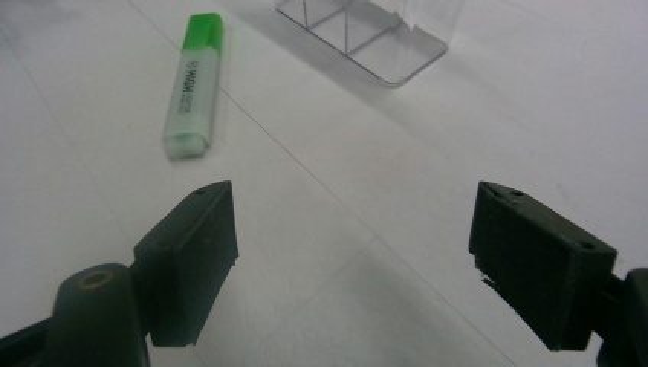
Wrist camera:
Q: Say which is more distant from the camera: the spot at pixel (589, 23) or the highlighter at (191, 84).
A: The spot at pixel (589, 23).
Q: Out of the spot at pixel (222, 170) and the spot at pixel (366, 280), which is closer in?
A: The spot at pixel (366, 280).
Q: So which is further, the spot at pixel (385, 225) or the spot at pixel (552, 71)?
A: The spot at pixel (552, 71).
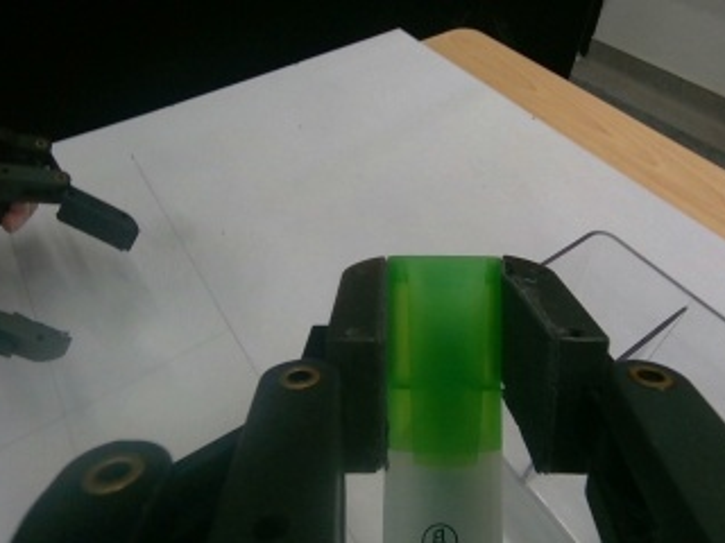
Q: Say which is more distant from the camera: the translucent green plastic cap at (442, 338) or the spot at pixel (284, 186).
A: The spot at pixel (284, 186).
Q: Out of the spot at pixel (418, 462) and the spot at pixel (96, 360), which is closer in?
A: The spot at pixel (418, 462).
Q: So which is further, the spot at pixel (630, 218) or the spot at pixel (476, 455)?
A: The spot at pixel (630, 218).
